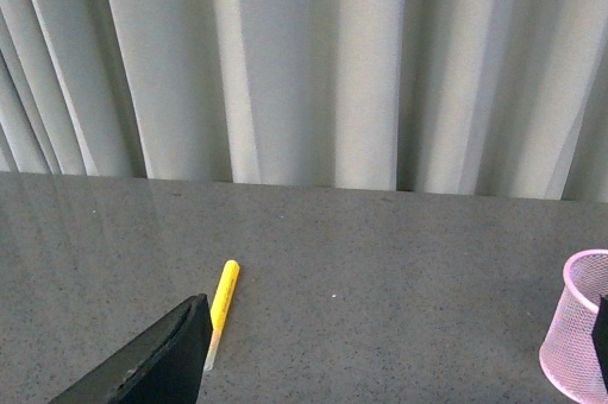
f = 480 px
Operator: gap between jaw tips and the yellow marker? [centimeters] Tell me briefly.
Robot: Distance from the claw tips to the yellow marker is estimated at 37.3 cm.
